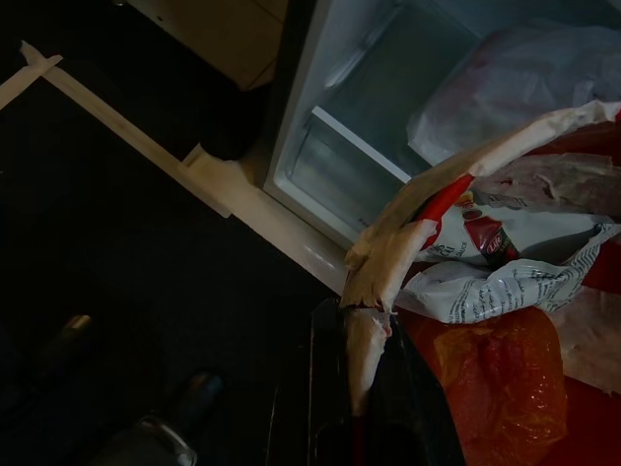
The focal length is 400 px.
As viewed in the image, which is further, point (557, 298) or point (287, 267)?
point (287, 267)

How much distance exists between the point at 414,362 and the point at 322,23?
0.332 meters

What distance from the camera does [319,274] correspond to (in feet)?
2.566

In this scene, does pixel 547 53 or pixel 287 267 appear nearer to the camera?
pixel 547 53

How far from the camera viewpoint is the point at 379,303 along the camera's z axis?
7.6cm

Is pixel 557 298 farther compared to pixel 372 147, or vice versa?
pixel 372 147

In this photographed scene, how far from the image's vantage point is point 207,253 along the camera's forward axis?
74.7cm

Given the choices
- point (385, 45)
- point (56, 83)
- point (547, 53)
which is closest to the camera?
point (547, 53)

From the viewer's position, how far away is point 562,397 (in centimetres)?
13.9

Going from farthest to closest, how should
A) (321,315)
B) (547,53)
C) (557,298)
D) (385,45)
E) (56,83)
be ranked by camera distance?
(56,83) → (385,45) → (547,53) → (557,298) → (321,315)

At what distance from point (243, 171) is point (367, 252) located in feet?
2.396

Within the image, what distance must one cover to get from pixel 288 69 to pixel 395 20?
0.851 ft

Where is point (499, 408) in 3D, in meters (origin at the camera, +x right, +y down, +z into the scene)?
(0.066, 0.062, 0.140)

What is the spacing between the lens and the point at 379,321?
0.074 m

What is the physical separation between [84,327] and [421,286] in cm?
70.6

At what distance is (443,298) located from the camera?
0.115 meters

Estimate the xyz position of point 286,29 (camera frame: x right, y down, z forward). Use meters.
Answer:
(-0.022, -0.187, 0.365)

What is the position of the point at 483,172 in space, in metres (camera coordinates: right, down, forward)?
(0.033, -0.011, 0.076)

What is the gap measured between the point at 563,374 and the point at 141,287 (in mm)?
690

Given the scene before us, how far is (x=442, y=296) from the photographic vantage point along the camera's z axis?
0.115 metres

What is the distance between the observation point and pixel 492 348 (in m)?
0.140

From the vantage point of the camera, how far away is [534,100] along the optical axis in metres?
0.428

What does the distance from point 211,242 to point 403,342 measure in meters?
0.709
